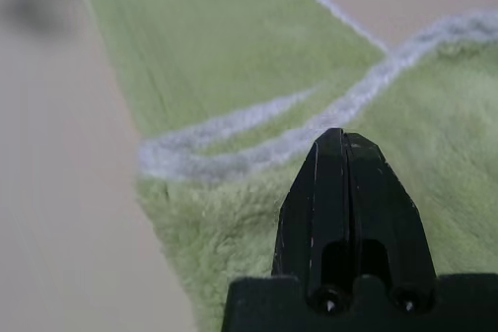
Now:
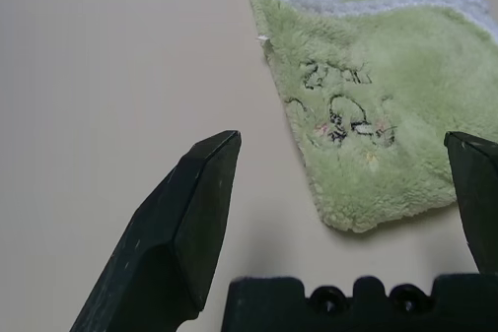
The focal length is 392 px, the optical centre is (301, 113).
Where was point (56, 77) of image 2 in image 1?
out of view
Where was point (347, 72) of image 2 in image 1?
moved
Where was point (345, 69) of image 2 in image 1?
moved
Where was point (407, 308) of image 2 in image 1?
on the gripper
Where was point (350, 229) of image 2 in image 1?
out of view
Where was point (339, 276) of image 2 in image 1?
out of view
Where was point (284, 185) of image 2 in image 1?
out of view
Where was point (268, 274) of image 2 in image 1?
out of view
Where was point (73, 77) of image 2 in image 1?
out of view
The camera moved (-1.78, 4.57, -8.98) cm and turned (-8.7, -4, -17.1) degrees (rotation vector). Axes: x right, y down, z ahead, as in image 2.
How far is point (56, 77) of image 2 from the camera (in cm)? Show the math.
Same point in image 1: out of view, so can't triangulate
Depth by eye ≈ 19.4 cm
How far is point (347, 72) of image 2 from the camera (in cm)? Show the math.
Same point in image 1: it moved, so can't triangulate
Depth by eye ≈ 19.7 cm
